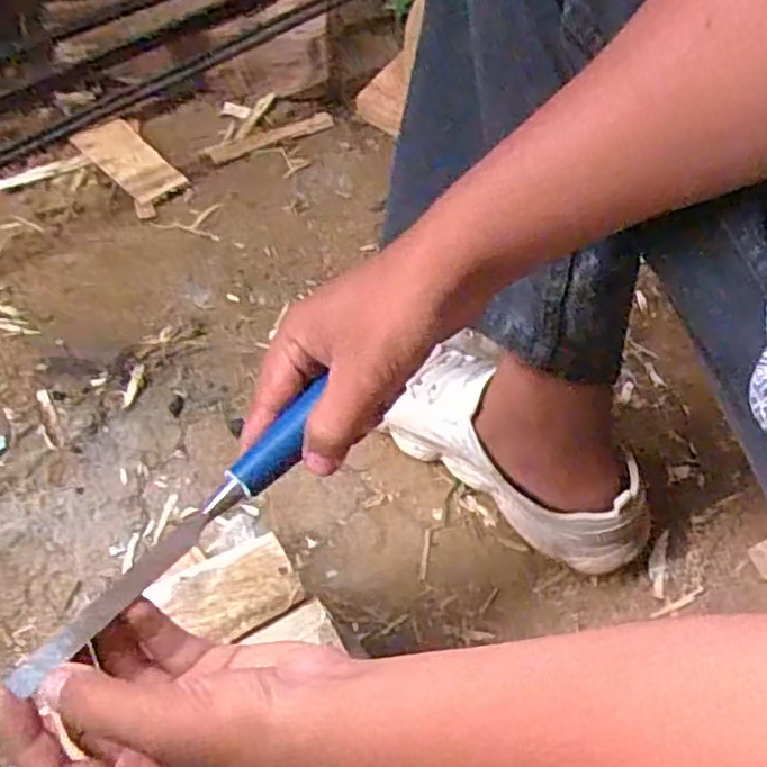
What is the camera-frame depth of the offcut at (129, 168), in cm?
77.1
